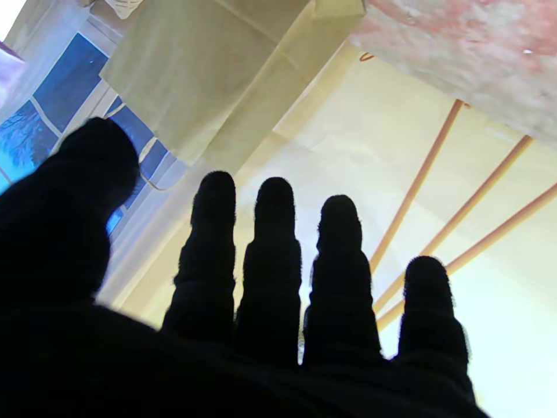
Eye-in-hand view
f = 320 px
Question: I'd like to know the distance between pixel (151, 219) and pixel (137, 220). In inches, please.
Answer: 1.4 inches

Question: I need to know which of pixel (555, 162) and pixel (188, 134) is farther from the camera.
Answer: Pixel (555, 162)

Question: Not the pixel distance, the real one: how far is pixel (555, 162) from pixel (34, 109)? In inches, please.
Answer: 39.5 inches

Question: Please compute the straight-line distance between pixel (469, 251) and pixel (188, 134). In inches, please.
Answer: 15.4 inches

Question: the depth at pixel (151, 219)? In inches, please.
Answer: 23.4 inches

